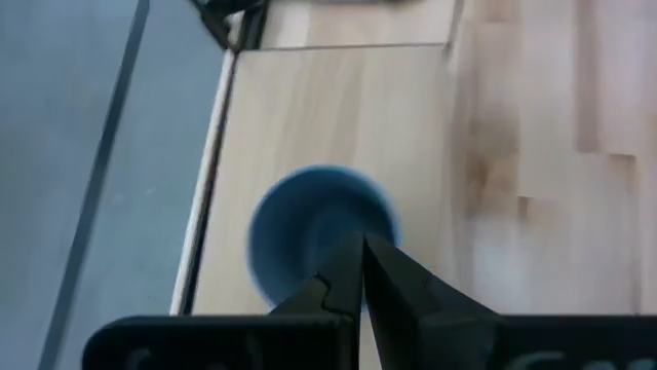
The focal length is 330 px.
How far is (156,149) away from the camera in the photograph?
1359 mm

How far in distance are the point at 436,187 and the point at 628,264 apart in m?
0.165

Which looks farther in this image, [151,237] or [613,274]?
[151,237]

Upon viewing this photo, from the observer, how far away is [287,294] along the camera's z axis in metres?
0.193

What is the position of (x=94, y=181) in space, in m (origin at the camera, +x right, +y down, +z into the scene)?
(-0.997, -0.030, 1.389)

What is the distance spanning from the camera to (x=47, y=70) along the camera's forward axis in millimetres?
1598

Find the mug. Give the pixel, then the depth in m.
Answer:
(307, 222), 0.240 m

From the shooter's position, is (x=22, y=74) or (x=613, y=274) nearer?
(x=613, y=274)

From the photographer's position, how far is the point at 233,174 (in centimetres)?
30.0

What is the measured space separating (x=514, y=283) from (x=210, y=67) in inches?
56.33

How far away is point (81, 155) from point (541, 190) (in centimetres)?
172.0

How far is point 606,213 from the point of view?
0.893ft

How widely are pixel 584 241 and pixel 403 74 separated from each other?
8.04 inches

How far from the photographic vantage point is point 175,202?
4.194ft

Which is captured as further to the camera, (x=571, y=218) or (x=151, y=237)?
(x=151, y=237)

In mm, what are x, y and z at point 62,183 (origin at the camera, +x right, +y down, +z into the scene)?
(-1166, -22, 1423)

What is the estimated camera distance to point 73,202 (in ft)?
4.543

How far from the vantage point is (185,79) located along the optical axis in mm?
1413
